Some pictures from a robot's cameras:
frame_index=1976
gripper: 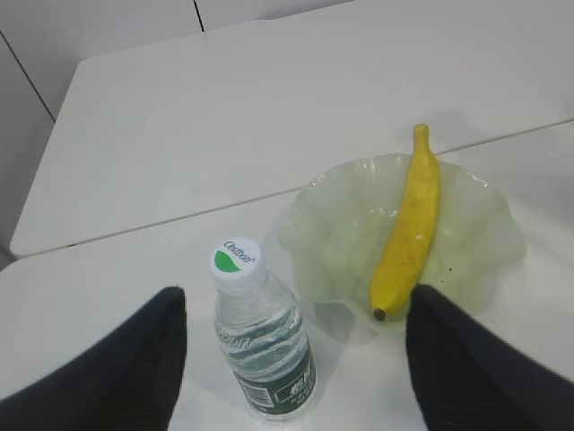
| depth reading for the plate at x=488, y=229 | 41.7 cm |
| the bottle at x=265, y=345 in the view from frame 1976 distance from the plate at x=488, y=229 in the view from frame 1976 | 25.5 cm |
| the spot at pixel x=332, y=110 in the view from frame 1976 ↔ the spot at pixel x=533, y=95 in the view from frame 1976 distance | 28.4 cm |
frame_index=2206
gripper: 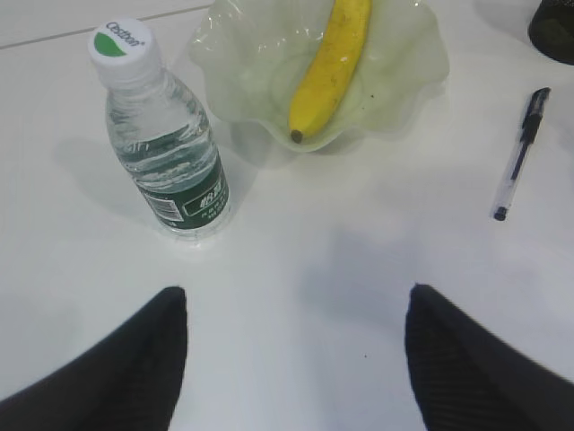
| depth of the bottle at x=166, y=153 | 25.3 cm |
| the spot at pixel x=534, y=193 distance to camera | 36.6 cm |
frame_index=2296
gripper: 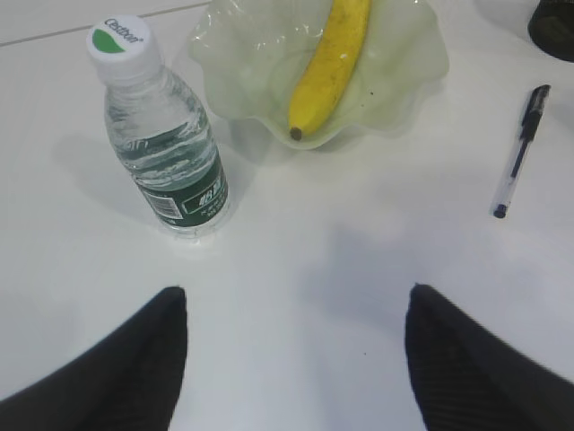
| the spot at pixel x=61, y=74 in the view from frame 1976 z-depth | 99.7 cm |
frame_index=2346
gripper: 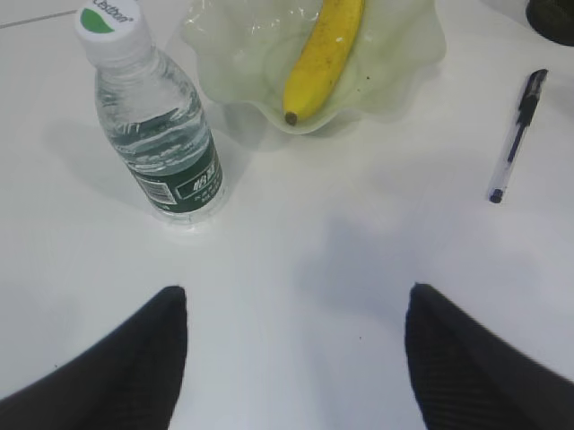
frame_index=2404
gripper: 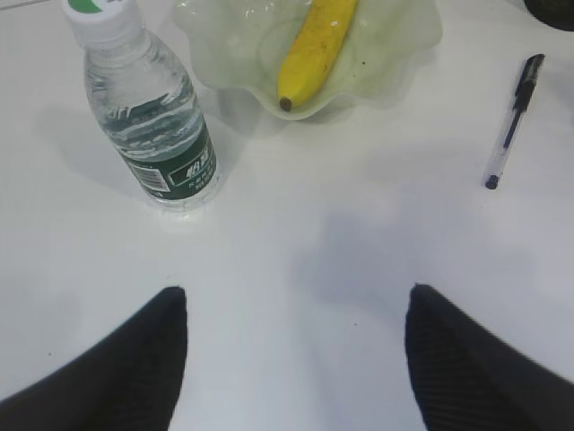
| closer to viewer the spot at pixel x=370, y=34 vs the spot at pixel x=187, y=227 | the spot at pixel x=187, y=227 |
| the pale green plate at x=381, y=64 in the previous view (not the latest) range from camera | 41.4 cm |
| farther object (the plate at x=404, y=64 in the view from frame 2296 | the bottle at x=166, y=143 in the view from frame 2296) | the plate |
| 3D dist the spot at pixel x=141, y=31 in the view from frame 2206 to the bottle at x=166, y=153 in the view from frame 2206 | 6.8 cm |
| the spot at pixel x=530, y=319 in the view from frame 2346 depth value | 30.9 cm |
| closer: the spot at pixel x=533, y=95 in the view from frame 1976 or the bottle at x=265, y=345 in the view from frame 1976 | the bottle at x=265, y=345 in the view from frame 1976 |
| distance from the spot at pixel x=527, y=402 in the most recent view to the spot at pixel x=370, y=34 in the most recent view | 39.9 cm |
